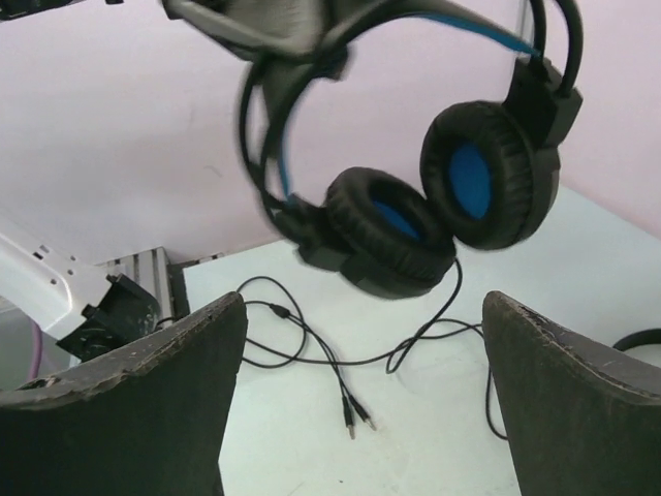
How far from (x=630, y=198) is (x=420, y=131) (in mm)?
382

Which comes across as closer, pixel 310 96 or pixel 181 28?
pixel 181 28

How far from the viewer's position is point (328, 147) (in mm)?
798

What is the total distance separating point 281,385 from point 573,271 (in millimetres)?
442

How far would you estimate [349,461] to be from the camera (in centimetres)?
44.2

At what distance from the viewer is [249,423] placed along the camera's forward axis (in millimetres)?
494

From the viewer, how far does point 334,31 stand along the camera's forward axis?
157 millimetres

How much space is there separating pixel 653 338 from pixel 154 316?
57.5 centimetres

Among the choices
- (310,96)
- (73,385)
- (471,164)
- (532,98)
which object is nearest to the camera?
(73,385)

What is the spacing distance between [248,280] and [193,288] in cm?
8.3

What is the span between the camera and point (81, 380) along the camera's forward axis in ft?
0.267

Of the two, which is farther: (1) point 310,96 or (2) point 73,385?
(1) point 310,96

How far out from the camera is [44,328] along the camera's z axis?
0.432 m

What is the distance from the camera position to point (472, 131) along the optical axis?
0.257 metres

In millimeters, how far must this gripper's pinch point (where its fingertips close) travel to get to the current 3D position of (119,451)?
87

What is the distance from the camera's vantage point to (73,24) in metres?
0.590

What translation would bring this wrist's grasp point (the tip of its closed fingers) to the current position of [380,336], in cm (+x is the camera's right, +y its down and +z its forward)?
(5.4, 9.6, 42.1)

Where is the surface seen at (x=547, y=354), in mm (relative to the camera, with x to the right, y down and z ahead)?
(47, 23, 92)

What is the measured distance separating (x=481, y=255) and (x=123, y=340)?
0.499 m

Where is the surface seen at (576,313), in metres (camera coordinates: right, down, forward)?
(0.323, 0.086, 0.558)

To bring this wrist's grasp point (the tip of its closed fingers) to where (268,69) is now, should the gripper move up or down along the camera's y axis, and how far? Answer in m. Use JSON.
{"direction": "up", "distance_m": 0.092}

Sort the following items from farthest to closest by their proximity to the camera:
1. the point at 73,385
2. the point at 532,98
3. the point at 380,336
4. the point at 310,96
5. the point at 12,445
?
the point at 310,96 > the point at 380,336 > the point at 532,98 > the point at 73,385 > the point at 12,445

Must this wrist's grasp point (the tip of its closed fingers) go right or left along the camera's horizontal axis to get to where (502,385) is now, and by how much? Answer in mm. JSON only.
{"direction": "right", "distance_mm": 38}

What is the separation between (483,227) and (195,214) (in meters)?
0.606

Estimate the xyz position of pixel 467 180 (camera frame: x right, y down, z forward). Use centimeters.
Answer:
(8.8, -4.3, 27.8)

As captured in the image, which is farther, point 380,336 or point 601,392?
point 380,336

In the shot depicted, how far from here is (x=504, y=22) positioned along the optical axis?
0.781 m
